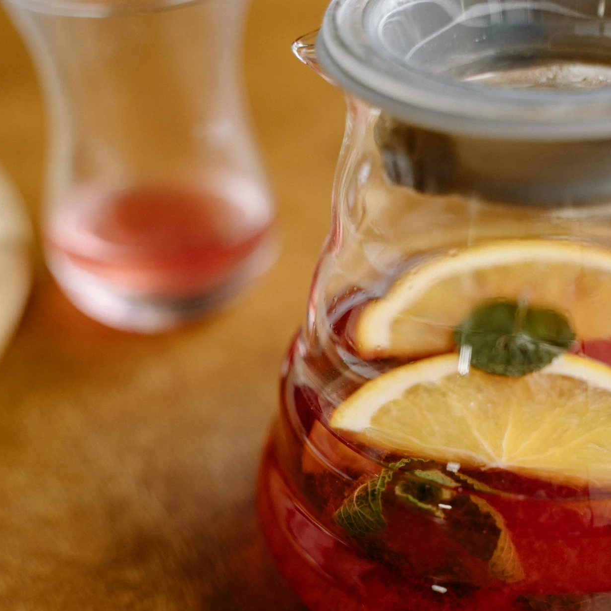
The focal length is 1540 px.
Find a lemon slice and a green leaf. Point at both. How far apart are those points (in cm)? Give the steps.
Lemon slice: at (529, 420), depth ~ 31.0 cm
Green leaf: at (513, 338), depth ~ 31.8 cm
Difference across the image ~ 1.7 cm
Depth difference = 31.8 - 31.0 = 0.8 cm
Straight-line distance = sqrt(difference across the image**2 + depth difference**2) = sqrt(1.7**2 + 0.8**2) = 1.9 cm
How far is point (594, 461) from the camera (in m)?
0.30
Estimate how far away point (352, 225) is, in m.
0.33
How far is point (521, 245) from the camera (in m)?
0.33
